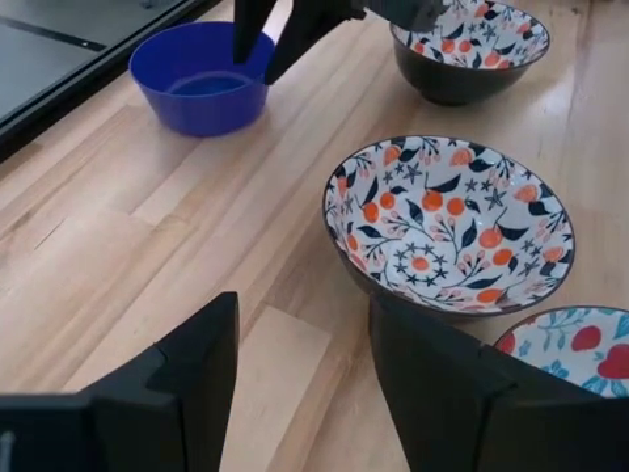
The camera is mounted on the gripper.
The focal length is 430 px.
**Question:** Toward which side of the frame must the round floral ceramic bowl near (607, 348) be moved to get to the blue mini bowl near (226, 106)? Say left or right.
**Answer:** Left.

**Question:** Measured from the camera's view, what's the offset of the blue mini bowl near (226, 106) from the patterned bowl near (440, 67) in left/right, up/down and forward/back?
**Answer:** 15.7 cm left, 2.5 cm down and 1.5 cm forward.

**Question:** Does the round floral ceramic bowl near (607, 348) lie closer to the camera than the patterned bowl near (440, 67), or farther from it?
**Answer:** Closer.

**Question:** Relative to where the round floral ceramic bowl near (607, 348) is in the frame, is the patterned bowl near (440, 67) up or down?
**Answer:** Up.

